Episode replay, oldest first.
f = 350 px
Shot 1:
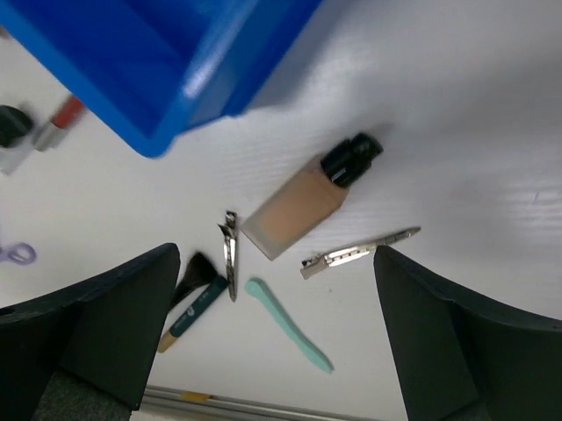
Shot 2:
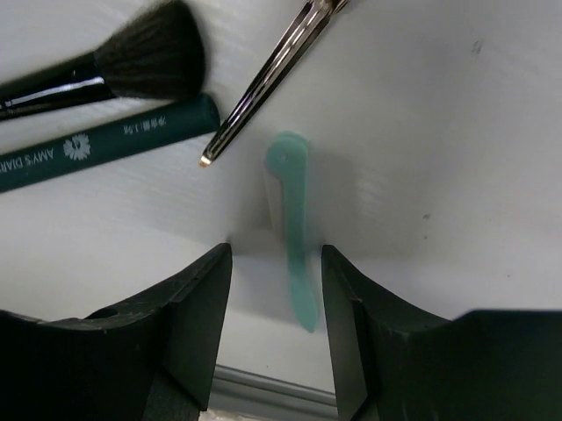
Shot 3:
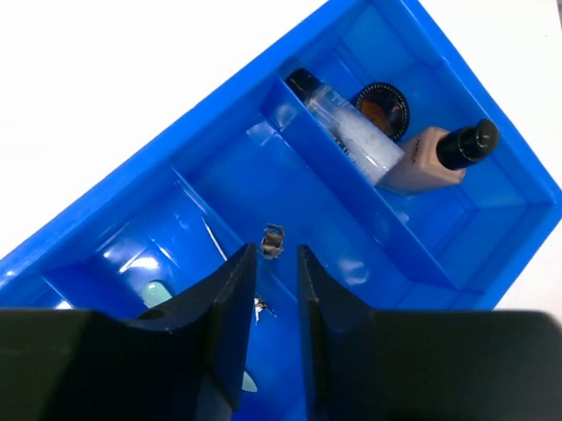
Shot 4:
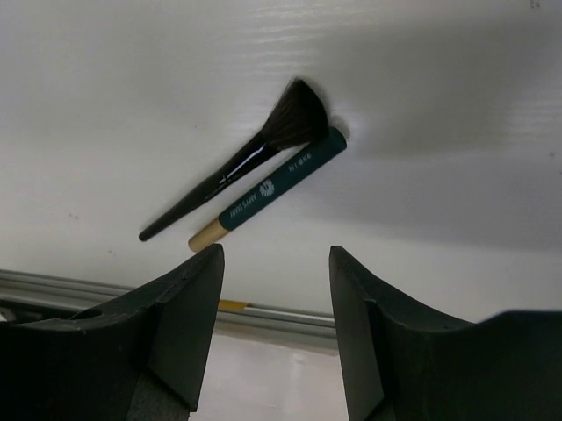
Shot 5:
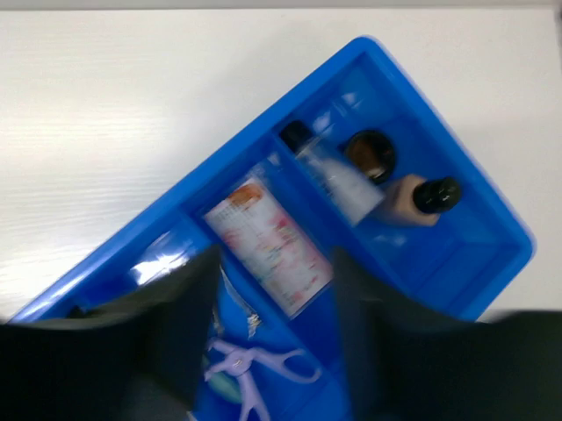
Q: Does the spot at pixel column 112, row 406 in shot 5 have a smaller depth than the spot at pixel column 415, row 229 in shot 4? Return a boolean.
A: True
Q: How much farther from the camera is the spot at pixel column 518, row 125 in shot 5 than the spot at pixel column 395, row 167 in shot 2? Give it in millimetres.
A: 220mm
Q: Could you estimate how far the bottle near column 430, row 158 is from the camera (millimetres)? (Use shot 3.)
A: 216mm
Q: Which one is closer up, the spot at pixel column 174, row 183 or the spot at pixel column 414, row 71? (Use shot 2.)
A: The spot at pixel column 414, row 71
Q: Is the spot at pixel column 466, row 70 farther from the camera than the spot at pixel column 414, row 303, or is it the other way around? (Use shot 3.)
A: The spot at pixel column 414, row 303
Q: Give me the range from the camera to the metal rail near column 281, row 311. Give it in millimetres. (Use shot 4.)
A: 275mm
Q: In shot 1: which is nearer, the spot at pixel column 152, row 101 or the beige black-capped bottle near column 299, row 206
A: The spot at pixel column 152, row 101
